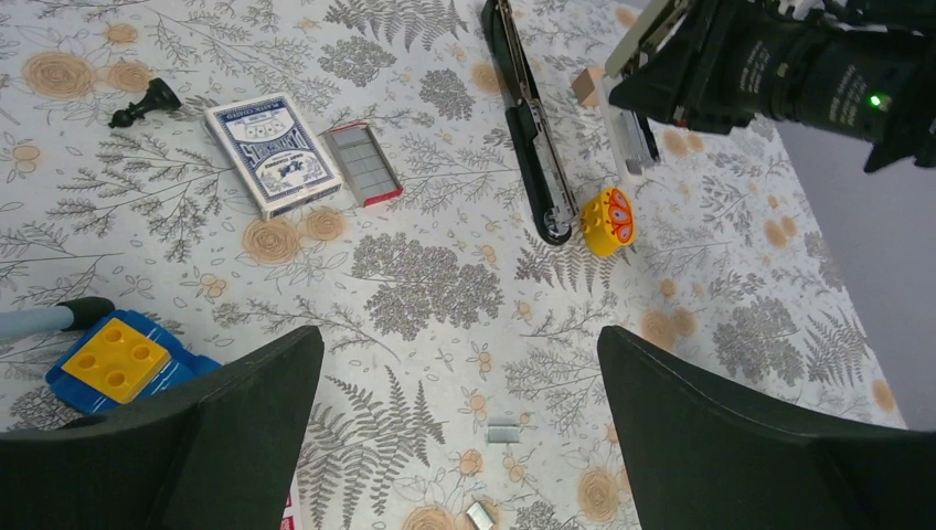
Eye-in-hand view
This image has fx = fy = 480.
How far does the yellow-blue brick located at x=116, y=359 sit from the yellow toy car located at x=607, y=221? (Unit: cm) 39.0 cm
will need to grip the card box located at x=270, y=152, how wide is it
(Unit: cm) 6.5 cm
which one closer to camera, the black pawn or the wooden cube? the black pawn
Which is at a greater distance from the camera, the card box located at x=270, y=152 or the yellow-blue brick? the card box
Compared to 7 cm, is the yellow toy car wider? no
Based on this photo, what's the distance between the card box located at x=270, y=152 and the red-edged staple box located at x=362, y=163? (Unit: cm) 7.3 cm
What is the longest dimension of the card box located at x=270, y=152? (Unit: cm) 9.1 cm
